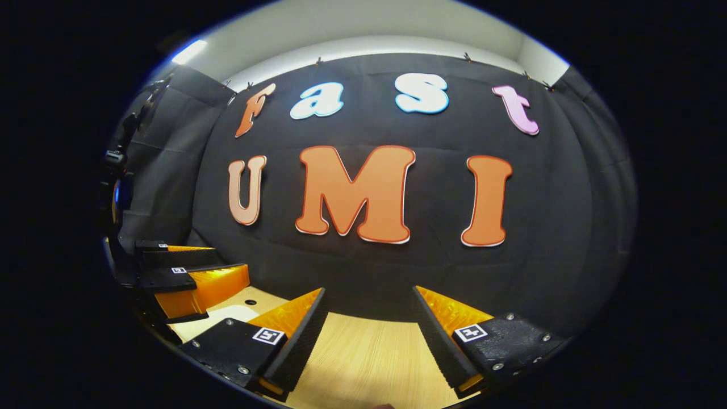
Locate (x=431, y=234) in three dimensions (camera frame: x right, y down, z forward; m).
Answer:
(0.190, 0.082, 0.491)

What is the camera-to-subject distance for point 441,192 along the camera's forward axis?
0.477m

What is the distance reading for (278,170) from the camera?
584 mm

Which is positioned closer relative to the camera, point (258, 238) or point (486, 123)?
point (486, 123)

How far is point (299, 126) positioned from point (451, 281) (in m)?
0.798

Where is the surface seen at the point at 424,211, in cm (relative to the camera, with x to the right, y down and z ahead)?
(16.7, 0.4, 49.0)

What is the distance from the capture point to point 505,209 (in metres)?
0.435

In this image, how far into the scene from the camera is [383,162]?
1.651ft

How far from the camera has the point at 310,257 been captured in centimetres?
57.5

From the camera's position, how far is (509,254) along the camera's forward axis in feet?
1.437

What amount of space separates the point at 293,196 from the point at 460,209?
0.527 metres

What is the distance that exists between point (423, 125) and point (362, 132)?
191mm

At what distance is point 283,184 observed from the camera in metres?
0.581

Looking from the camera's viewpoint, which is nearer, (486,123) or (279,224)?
(486,123)

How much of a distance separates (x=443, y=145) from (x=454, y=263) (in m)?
0.401

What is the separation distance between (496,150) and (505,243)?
331 mm

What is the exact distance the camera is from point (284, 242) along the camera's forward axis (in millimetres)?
590

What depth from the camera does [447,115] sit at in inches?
17.87

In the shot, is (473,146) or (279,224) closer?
(473,146)

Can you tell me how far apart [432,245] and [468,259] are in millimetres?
136

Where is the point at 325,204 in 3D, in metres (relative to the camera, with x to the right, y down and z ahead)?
(-0.123, -0.017, 0.549)
